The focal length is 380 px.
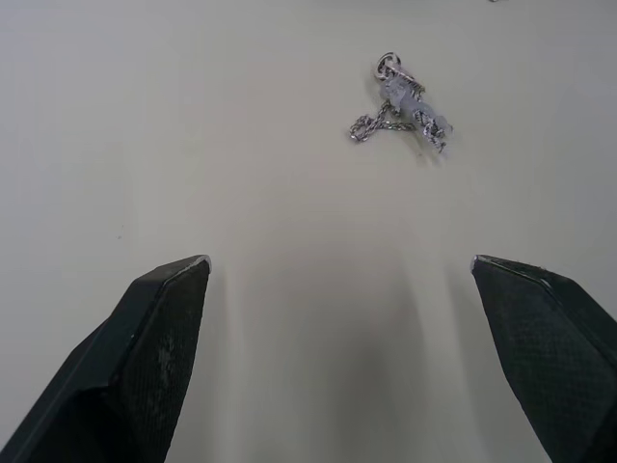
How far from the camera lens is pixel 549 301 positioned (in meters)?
0.07

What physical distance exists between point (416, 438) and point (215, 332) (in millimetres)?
65

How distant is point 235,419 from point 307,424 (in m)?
0.02

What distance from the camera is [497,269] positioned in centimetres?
8.7

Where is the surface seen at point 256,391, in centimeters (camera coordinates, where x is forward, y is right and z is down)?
(10.7, -1.5, 4.6)

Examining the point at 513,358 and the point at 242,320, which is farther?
the point at 242,320

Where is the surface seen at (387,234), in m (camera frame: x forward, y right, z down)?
(0.131, 0.027, 0.002)

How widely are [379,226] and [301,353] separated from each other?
0.05 m

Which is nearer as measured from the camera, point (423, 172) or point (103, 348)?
point (103, 348)

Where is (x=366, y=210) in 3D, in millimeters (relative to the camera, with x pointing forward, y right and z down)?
(135, 21, -7)

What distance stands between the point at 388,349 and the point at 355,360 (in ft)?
0.04

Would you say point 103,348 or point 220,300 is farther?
point 220,300

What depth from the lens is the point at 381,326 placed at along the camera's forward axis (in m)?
0.12

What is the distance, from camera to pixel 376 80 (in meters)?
0.16

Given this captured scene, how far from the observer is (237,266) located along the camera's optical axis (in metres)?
0.12

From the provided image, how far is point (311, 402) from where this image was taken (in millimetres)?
107

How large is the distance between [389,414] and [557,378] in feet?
0.17

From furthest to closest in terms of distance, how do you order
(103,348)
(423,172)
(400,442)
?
(423,172), (400,442), (103,348)

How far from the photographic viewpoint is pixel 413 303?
122mm

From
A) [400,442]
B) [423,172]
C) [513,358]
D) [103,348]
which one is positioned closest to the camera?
[103,348]

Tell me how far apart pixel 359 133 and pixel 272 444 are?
11.1 centimetres

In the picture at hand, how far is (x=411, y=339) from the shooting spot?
0.384ft

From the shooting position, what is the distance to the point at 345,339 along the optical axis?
0.12 m
